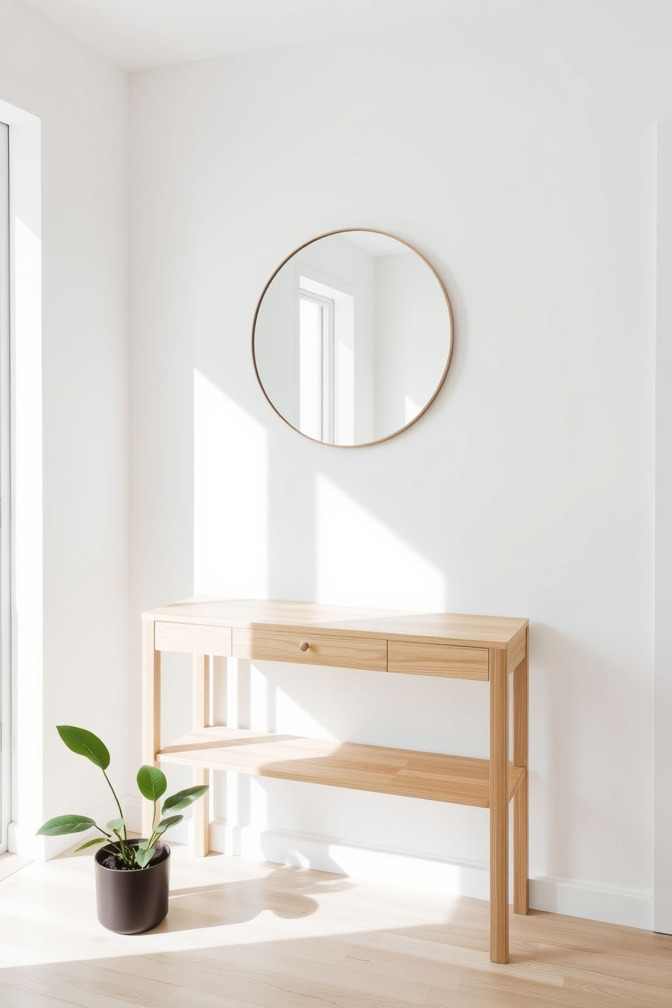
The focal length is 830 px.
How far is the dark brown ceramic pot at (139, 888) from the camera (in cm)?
220.1
